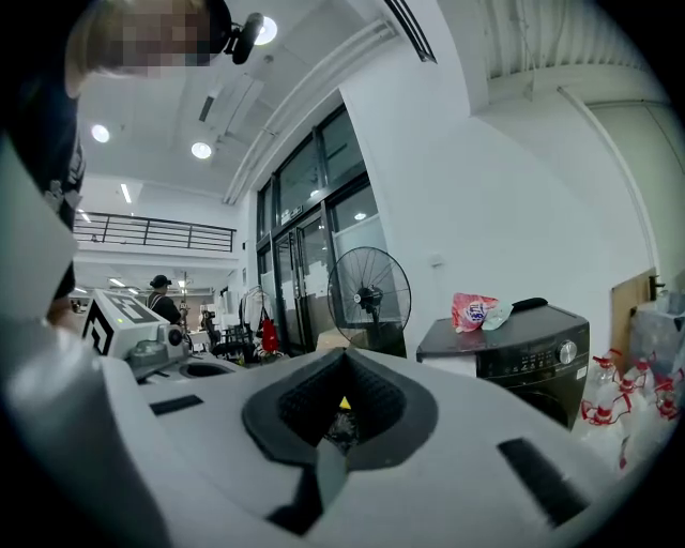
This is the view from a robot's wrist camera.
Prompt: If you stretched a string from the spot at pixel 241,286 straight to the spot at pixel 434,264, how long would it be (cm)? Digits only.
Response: 437.1

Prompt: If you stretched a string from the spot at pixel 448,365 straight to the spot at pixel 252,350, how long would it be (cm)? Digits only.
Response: 349.6

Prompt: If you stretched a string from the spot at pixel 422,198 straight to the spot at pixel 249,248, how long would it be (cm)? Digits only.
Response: 395.0

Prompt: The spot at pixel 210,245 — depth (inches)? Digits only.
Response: 149.5

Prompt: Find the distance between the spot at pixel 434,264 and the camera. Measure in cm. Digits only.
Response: 119.1

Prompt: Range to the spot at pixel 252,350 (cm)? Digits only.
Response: 280.5

